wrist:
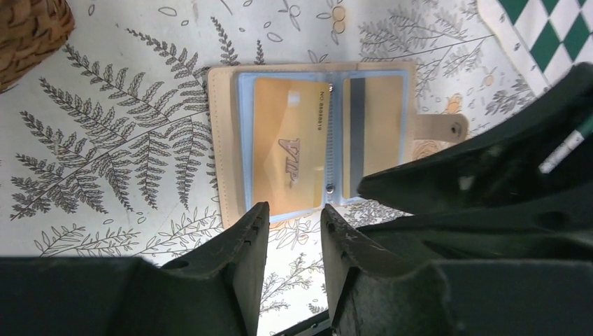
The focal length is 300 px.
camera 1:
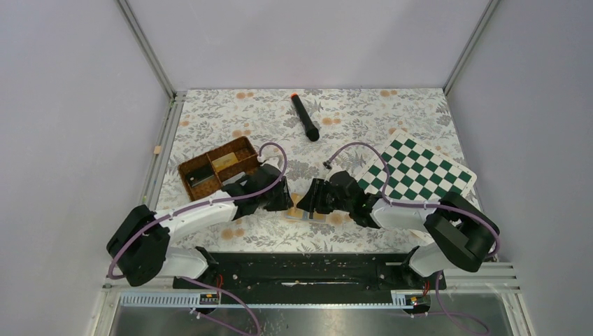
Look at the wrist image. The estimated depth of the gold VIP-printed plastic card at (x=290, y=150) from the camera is eight inches.
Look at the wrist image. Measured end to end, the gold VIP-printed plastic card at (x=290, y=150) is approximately three inches.
